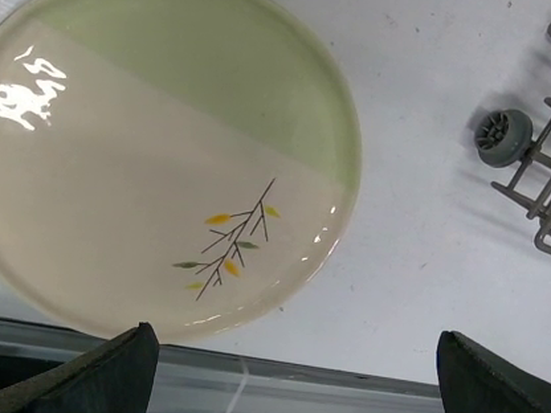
Comparing how far the cream plate located at <154, 134> and the small wheel located at <505, 131> are from the camera, the nearer is the cream plate.
To fit around the small wheel located at <505, 131>, the fingers should spread 3.2 cm.
